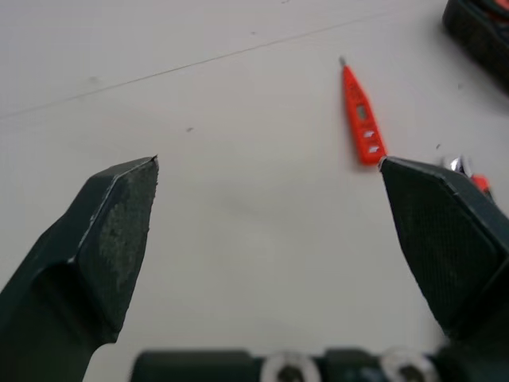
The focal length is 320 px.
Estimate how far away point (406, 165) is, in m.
0.084
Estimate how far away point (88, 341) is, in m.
0.064
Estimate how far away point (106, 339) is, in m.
0.067
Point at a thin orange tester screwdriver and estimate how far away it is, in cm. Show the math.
Location: (367, 134)
Endpoints: (348, 113), (371, 107)
Span in pixels = √((371 − 348)² + (113 − 107)²) = 24 px
Physical span ≈ 1.9 cm
Depth = focal length × physical span ÷ span in pixels = 320 × 1.9 ÷ 24 = 25.3 cm
